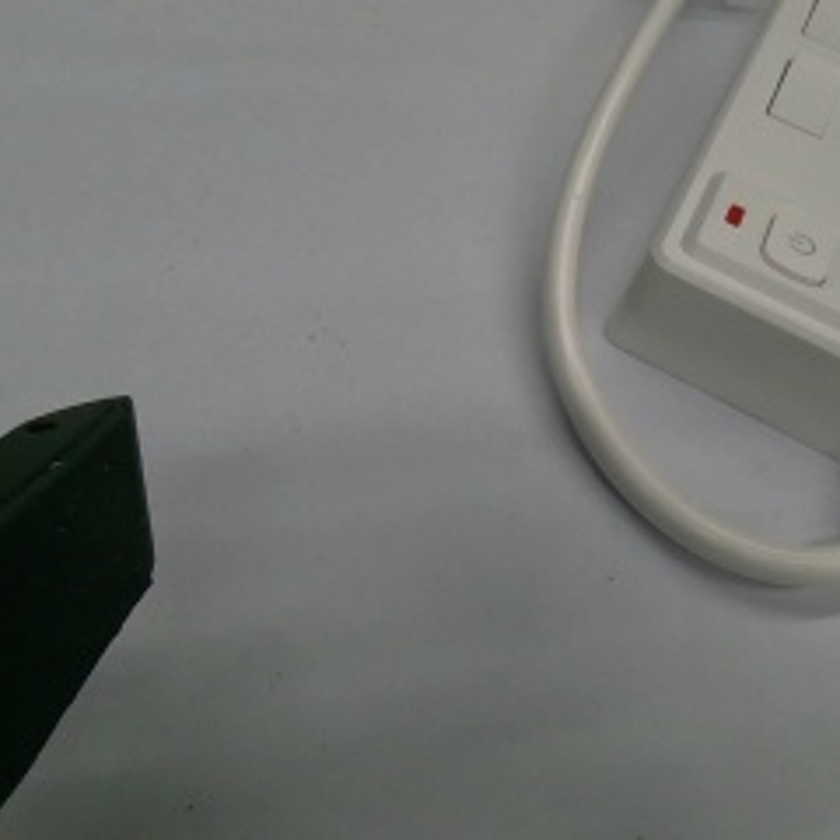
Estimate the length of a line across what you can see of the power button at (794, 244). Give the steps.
Physical size ~ 1.3 cm
Edge pixels: (768, 231), (831, 262)
Size in the image = sqrt((831 - 768)**2 + (262 - 231)**2) = 70 px
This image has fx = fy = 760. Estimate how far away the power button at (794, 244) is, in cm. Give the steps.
Depth = focal length * physical size / size in the image = 760 * 1.3 / 70 = 14.1 cm
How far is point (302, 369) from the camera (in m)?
0.14
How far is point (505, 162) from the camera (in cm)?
18.6
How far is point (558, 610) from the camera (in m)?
0.13
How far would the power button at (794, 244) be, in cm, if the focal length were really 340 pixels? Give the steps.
Depth = focal length * physical size / size in the image = 340 * 1.3 / 70 = 6.3 cm
